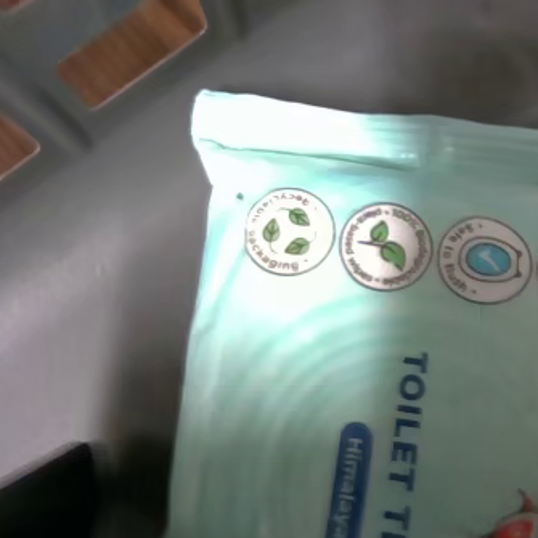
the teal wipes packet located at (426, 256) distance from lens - 10 cm
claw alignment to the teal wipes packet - 2 cm to the right / 4 cm up
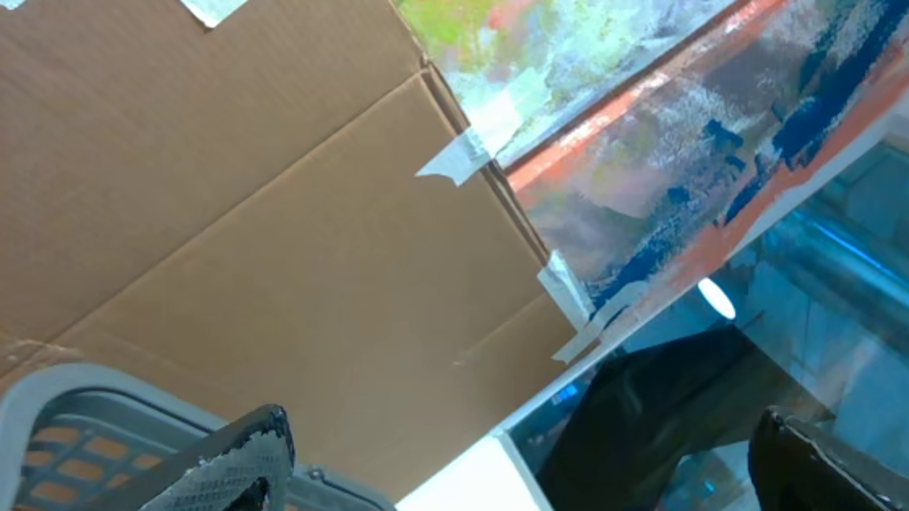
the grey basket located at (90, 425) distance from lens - 36 cm
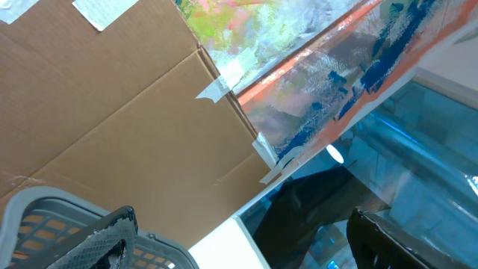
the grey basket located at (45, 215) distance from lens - 36 cm
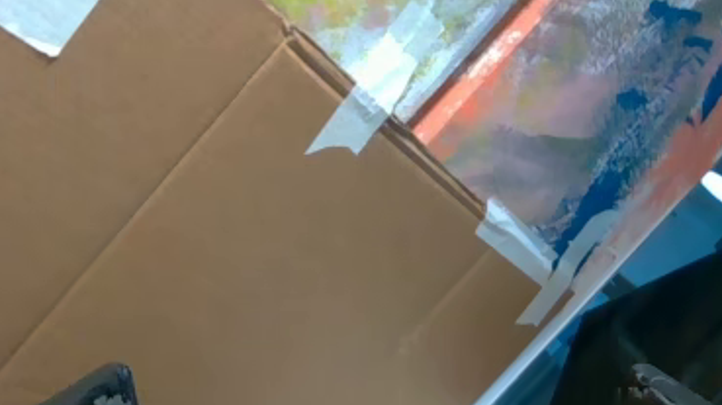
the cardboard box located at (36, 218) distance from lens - 46 cm
